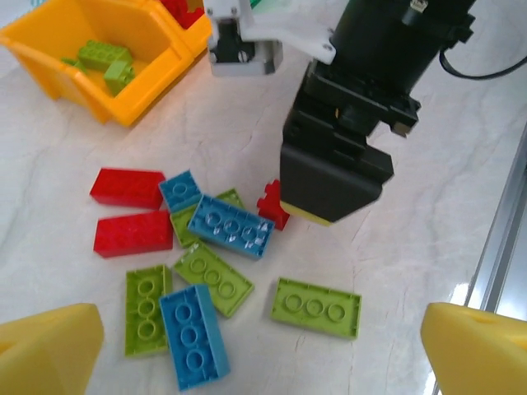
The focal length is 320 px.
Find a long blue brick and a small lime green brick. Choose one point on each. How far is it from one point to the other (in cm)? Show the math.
Long blue brick: pixel (196, 345), depth: about 22.0 cm
Small lime green brick: pixel (119, 73), depth: about 36.9 cm
Offset in the image plane: about 27.1 cm
Depth offset = 36.9 - 22.0 = 14.9 cm
Distance = sqrt(offset in the image plane^2 + depth offset^2) = sqrt(27.1^2 + 14.9^2) = 30.9 cm
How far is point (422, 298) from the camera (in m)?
0.247
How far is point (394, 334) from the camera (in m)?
0.236
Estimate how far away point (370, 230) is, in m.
0.279
